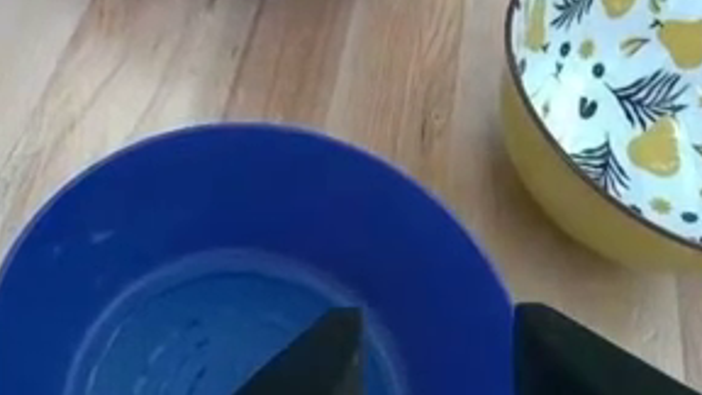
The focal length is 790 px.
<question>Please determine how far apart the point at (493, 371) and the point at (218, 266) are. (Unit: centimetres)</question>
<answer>It comes to 8.3 centimetres.</answer>
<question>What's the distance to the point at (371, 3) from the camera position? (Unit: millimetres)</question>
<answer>About 314 millimetres.</answer>
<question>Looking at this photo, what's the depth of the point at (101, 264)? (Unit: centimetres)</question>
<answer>The camera is 20.4 centimetres from the point at (101, 264).</answer>
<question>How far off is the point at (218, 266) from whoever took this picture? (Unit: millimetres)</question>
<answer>Estimated at 227 millimetres.</answer>
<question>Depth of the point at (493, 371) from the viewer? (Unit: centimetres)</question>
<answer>Around 19.7 centimetres.</answer>
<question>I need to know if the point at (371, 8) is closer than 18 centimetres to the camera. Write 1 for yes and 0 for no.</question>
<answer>0</answer>
